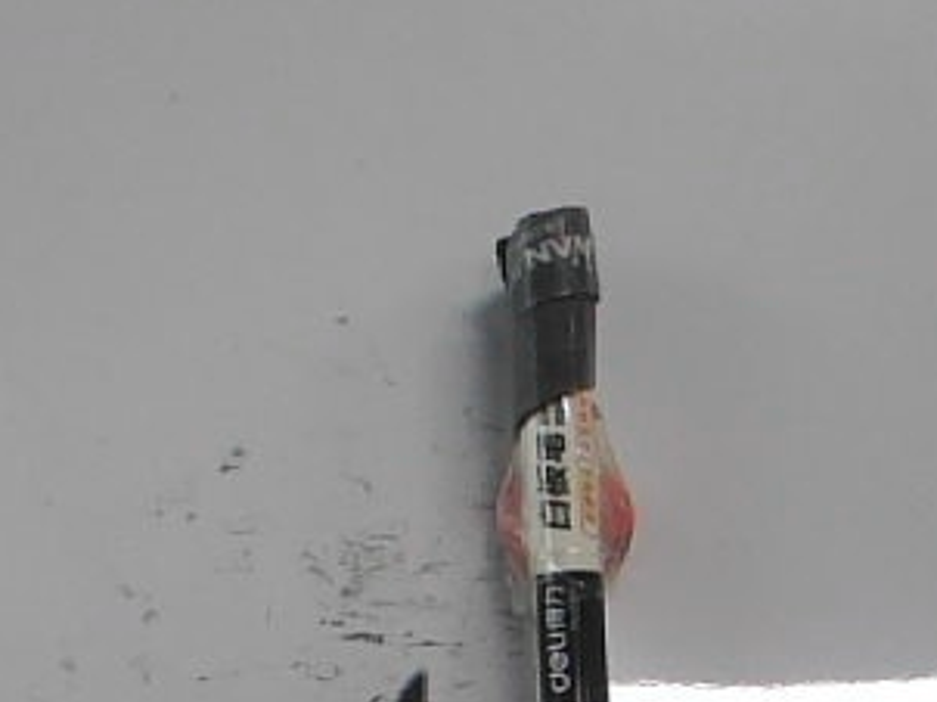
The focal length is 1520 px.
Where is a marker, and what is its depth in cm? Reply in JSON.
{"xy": [563, 501], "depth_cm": 31.5}
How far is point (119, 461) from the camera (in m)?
0.346
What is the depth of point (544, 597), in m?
0.313
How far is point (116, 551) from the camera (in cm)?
34.1
